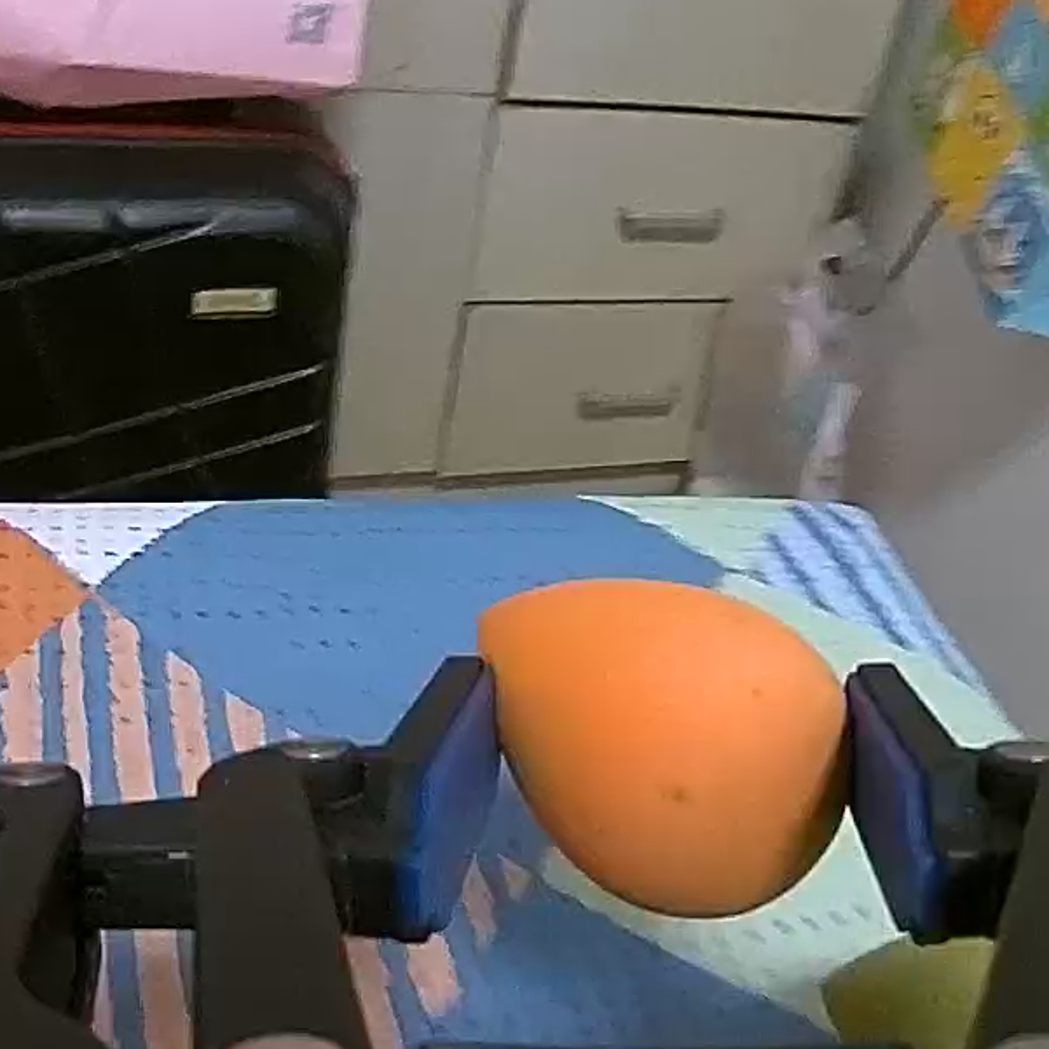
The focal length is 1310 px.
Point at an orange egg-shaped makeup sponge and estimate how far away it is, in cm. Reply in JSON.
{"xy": [667, 725], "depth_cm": 14.0}
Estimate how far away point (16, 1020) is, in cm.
5.8
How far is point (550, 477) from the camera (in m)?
1.261
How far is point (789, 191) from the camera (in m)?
1.171
